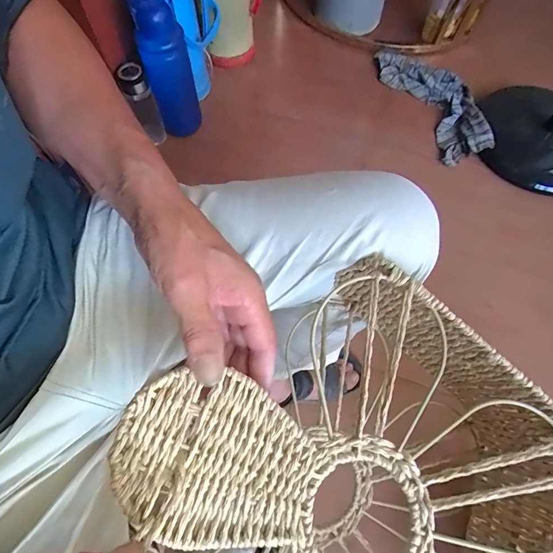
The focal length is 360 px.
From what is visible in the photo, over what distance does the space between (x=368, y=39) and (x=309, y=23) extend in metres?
0.193

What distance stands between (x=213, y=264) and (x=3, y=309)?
0.144 meters

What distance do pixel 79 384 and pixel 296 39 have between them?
4.241 feet

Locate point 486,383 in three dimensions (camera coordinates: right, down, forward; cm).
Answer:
(19.8, 10.0, 34.0)

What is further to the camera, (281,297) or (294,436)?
(281,297)

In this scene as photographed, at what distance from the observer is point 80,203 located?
1.226 ft

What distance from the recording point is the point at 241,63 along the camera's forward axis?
1080 millimetres

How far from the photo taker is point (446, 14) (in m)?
1.104

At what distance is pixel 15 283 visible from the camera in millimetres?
256

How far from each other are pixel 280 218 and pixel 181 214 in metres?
0.106

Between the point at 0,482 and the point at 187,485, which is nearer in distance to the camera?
the point at 187,485

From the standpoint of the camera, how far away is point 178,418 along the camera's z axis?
0.252 m

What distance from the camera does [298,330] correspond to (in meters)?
0.452

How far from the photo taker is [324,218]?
315 millimetres

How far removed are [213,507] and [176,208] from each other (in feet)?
0.670

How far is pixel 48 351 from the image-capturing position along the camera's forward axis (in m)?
0.289

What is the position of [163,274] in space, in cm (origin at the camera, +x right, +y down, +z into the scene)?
(-7.5, -0.1, 24.0)

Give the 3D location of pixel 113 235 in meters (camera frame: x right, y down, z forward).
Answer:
(-0.162, -0.041, 0.361)

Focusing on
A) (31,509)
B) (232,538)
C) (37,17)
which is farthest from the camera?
(31,509)

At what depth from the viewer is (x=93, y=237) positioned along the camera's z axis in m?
0.357

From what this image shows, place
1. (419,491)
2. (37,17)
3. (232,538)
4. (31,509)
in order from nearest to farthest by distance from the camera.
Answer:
1. (232,538)
2. (419,491)
3. (37,17)
4. (31,509)

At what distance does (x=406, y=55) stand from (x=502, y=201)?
57.8 centimetres

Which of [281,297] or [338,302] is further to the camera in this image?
[338,302]
